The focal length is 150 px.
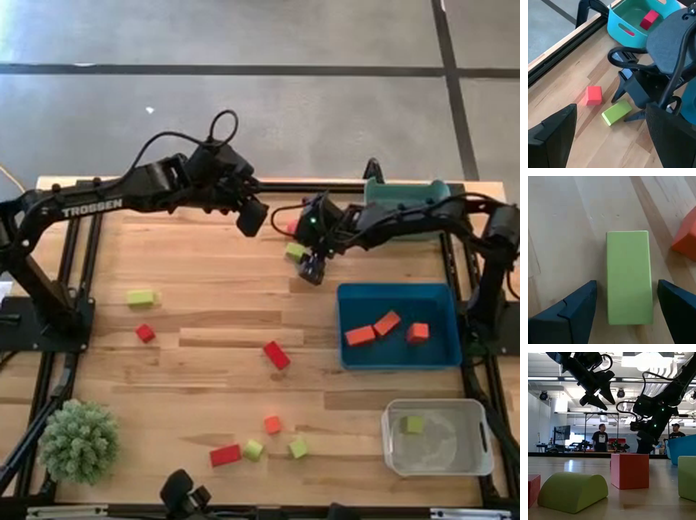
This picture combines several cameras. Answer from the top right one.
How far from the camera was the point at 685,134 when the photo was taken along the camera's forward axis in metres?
0.07

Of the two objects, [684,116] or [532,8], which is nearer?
[684,116]

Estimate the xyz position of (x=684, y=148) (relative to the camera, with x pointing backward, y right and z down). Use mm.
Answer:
(-69, 32, 28)

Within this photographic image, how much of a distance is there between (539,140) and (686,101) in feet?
1.12

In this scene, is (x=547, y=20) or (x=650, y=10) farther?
(x=547, y=20)

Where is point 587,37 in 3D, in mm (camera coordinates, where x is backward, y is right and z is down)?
(-389, -64, -121)

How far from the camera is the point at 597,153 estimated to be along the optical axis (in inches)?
10.88

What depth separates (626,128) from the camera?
313mm

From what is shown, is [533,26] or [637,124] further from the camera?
[533,26]

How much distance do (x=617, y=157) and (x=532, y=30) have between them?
147.7 centimetres

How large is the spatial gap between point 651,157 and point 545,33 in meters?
1.45

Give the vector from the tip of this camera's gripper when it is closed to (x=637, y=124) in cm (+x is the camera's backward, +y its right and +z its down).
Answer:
(-21.4, 5.2, 6.6)

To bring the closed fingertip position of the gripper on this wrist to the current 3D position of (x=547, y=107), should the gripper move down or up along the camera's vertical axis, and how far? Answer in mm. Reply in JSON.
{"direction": "down", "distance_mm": 26}

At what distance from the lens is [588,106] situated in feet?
1.02

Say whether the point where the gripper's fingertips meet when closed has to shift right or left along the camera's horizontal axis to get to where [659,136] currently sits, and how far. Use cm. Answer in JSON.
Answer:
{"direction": "right", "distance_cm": 2.6}

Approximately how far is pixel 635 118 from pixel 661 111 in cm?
21.0

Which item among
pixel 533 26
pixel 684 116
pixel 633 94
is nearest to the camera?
pixel 633 94

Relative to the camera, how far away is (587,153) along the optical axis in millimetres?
271

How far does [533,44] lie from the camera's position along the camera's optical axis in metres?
1.30

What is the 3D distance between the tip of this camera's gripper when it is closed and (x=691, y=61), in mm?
103

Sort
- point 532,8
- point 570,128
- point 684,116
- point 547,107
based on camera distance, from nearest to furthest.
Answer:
point 570,128
point 547,107
point 684,116
point 532,8

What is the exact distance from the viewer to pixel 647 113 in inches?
4.21

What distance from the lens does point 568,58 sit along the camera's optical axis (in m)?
0.35

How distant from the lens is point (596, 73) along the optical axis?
0.35 meters

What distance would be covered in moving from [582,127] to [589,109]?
0.04 meters

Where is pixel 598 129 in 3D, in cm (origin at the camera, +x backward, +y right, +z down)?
(-29.6, -2.8, 9.0)

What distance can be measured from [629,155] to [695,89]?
0.656ft
